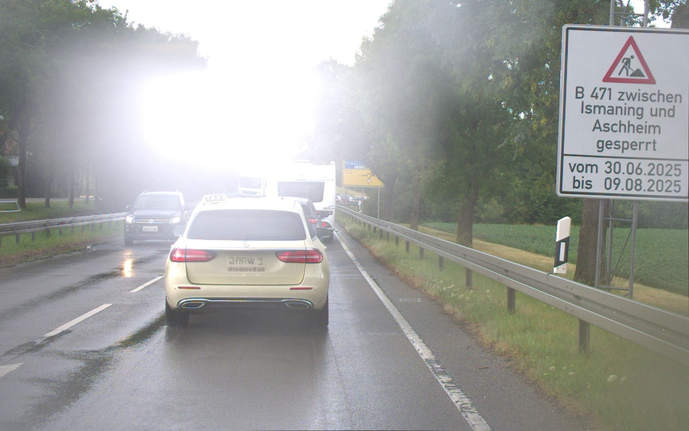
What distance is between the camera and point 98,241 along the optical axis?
1489 inches

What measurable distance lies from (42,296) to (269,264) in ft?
20.1

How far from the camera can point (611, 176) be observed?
58.6 feet

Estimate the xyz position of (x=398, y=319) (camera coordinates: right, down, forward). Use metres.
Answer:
(0.69, 1.33, 15.15)

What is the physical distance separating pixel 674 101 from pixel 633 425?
11.0 m

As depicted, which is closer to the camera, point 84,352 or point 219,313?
point 84,352

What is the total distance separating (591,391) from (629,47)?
9.94m

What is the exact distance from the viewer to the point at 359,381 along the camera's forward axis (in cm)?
1003

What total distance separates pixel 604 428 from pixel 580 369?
2.22 m

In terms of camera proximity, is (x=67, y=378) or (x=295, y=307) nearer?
(x=67, y=378)

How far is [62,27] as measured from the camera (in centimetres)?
6102

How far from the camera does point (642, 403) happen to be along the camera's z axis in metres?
8.58

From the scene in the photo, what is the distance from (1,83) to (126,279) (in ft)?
108

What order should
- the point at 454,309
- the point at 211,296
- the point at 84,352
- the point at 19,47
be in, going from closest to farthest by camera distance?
the point at 84,352 < the point at 211,296 < the point at 454,309 < the point at 19,47

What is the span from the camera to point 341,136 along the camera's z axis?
79.6 m

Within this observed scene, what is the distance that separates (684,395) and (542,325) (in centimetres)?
448

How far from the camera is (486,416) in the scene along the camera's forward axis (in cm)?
841

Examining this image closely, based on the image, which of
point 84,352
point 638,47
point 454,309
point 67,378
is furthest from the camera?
point 638,47

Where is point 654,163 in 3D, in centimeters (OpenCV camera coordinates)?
(454, -68, 1786)

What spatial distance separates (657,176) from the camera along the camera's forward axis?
58.5ft

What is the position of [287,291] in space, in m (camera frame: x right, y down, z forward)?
(-0.58, 0.83, 12.86)

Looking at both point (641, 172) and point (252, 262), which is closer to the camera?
point (252, 262)

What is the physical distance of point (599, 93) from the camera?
58.5 feet
